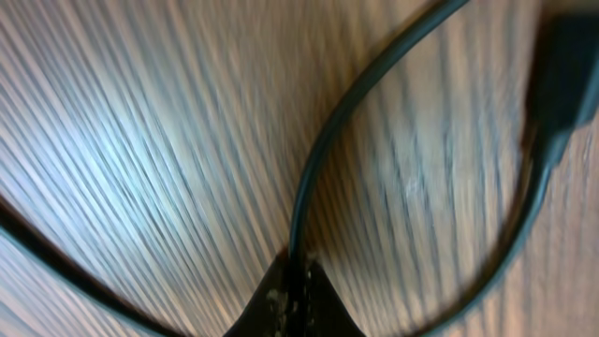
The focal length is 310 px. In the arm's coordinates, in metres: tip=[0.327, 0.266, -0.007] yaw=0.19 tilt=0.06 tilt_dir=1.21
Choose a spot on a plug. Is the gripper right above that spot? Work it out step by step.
Plug: at (562, 101)
Where the gripper would land: (297, 275)
Error right in the image ≈ 0.063 m
Error up in the image ≈ 0.056 m
Image right, in the arm's axes = (cos(yaw), sin(yaw)) = (cos(0.19), sin(0.19)) = (0.982, 0.189)
Image up, in the arm's axes = (-sin(yaw), cos(yaw)) = (-0.189, 0.982)
Move = error right × image right + error up × image up = 0.063 × (0.982, 0.189) + 0.056 × (-0.189, 0.982) = (0.051, 0.067) m
Target = tip + move = (0.327, 0.266) + (0.051, 0.067) = (0.378, 0.333) m
Length of the move = √(0.051² + 0.067²) = 0.084 m
Lined up (within 0.02 m)? 0.084 ≥ 0.02, so no
